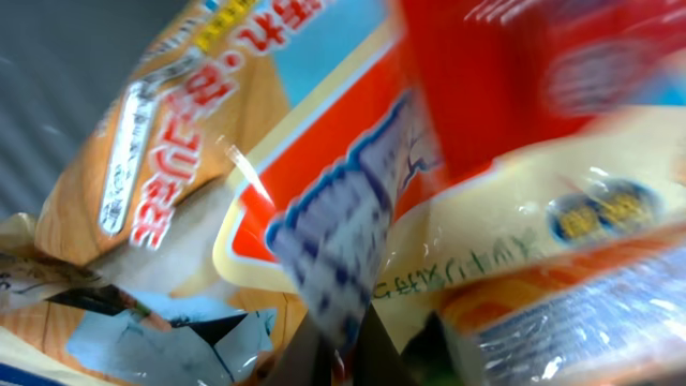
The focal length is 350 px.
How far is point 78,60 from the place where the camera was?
0.108 meters

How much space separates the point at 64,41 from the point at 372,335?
0.124 meters

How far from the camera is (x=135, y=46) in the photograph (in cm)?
10.7

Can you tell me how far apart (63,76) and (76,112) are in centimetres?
1.1

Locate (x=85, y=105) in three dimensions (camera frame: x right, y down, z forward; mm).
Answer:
(-86, -29, 114)

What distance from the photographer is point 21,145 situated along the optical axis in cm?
11.9

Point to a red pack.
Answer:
(515, 64)

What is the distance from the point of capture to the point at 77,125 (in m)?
0.116

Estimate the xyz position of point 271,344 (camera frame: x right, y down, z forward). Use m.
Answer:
(-0.022, 0.046, 0.106)

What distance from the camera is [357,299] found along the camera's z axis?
0.253 feet

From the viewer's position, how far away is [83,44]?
4.18 inches

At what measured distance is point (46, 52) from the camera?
0.350ft

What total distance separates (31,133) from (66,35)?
37 mm

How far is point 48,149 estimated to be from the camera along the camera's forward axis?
11.9 cm

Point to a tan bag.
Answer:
(183, 140)
